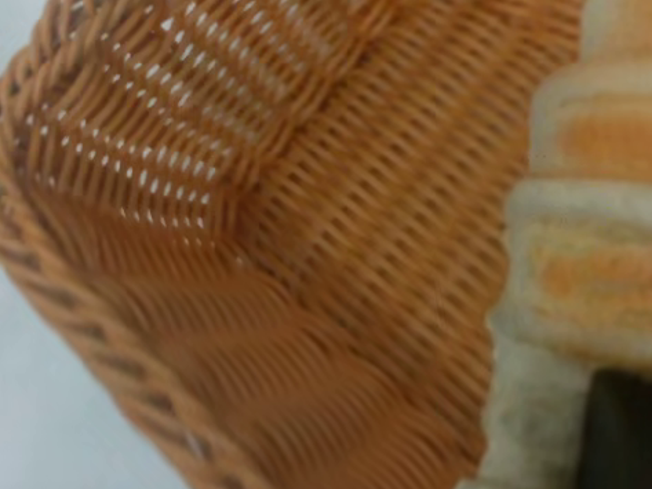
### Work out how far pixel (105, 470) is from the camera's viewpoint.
29.5 centimeters

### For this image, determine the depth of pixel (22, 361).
31.5 centimeters

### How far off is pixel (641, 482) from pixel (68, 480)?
24.5 centimeters

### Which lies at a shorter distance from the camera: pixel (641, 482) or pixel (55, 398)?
pixel (641, 482)

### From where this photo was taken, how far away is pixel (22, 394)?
31.1 centimeters

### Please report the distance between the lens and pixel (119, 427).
29.7 centimeters

